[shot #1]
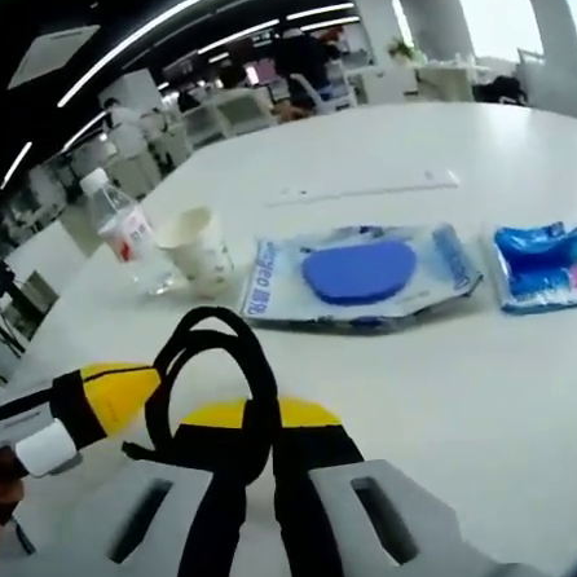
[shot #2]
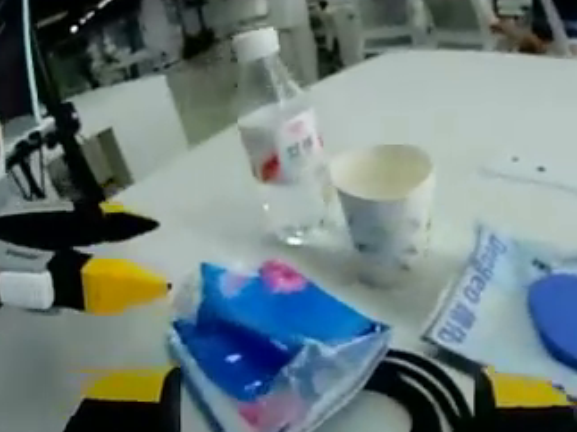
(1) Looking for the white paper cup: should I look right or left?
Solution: right
